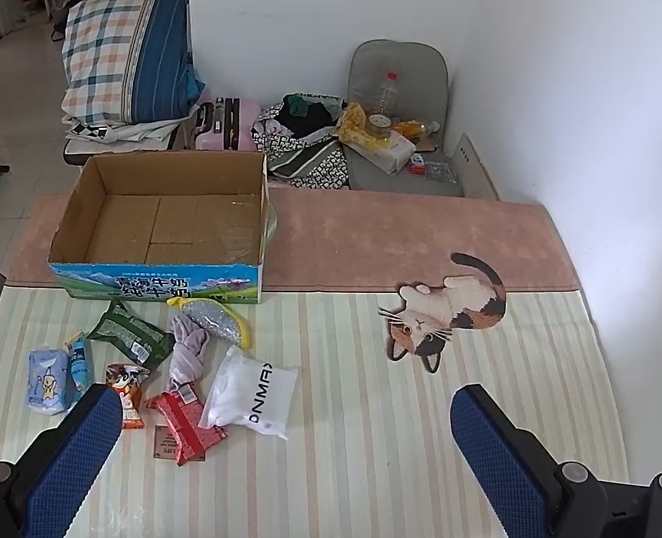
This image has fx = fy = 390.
Q1. For this image, determine the depth of the white bag seen at column 254, row 393. (in cm) Reply in plain English.
A1. In this image, the depth of the white bag seen at column 254, row 393 is roughly 50.1 centimetres.

Q2. Measure how far the white bag seen at column 254, row 393 and the spot at pixel column 245, row 167 are from each other. (in cm) Reply in plain English.
A2. Measured point to point, the white bag seen at column 254, row 393 and the spot at pixel column 245, row 167 are 41.8 centimetres apart.

Q3. Tell which is farther away: the spot at pixel column 77, row 55 or the spot at pixel column 245, row 167. Reply in plain English.
A3. From the camera's viewpoint, the farther of the spot at pixel column 77, row 55 and the spot at pixel column 245, row 167 is the spot at pixel column 77, row 55.

Q4. Where along the depth axis is the spot at pixel column 86, row 234, counting from the camera? (in cm) Reply in plain English.
A4. From the lens, the spot at pixel column 86, row 234 is about 62.5 centimetres away.

Q5. closer one? the spot at pixel column 504, row 467 / the spot at pixel column 65, row 14
Reply in plain English.
A5. Comparing how far the spot at pixel column 504, row 467 and the spot at pixel column 65, row 14 are from the camera, the nearer is the spot at pixel column 504, row 467.

Q6. In terms of distance to the camera, which is greater: the spot at pixel column 81, row 255 or the spot at pixel column 426, row 206? Reply in plain English.
A6. When the spot at pixel column 81, row 255 and the spot at pixel column 426, row 206 are compared by camera distance, the farther is the spot at pixel column 426, row 206.

